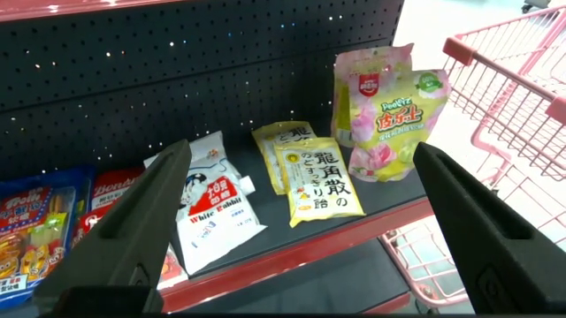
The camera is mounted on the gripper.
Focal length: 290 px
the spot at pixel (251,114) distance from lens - 62.5 centimeters
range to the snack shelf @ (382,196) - 53.5 centimeters
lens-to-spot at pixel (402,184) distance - 55.6 centimeters
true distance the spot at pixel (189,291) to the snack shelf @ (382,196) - 36.4 centimeters
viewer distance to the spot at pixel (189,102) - 55.8 centimeters
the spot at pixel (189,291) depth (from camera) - 43.7 centimeters
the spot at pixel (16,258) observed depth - 42.1 centimeters
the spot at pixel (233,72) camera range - 55.3 centimeters
